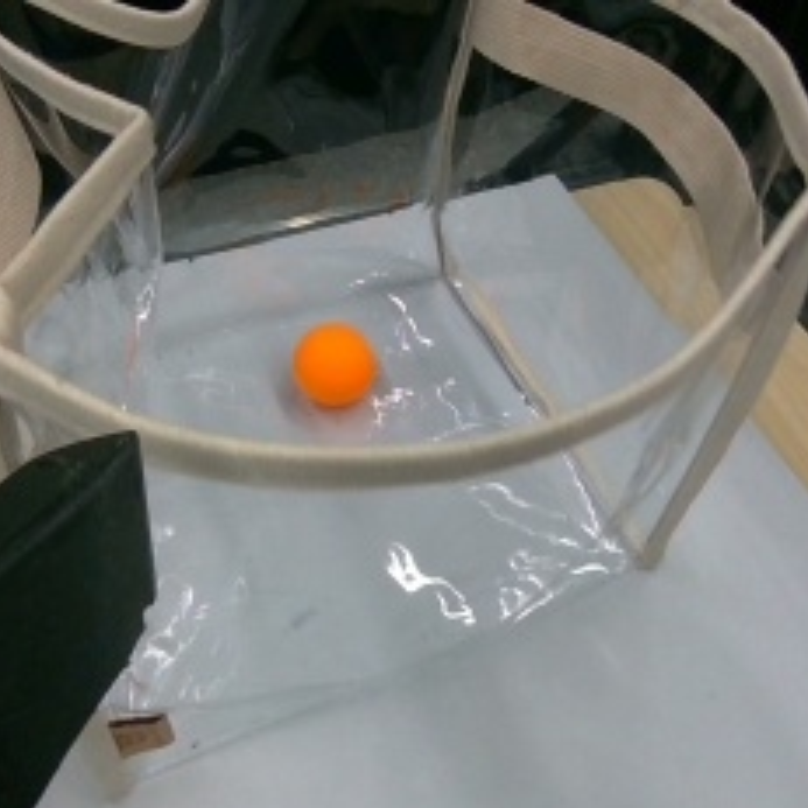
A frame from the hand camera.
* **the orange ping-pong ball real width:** 4.0 centimeters
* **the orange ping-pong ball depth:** 37.5 centimeters
